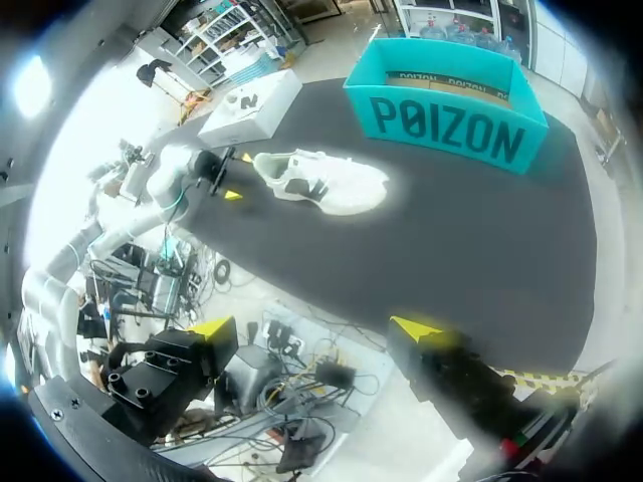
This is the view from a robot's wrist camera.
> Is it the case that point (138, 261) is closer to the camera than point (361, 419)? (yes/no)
No.
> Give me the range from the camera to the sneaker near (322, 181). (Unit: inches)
15.0
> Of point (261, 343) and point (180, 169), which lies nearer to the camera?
point (180, 169)
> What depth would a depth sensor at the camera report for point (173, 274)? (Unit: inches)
67.4
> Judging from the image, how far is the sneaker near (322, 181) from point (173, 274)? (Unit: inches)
77.1
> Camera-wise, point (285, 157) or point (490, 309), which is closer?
point (490, 309)
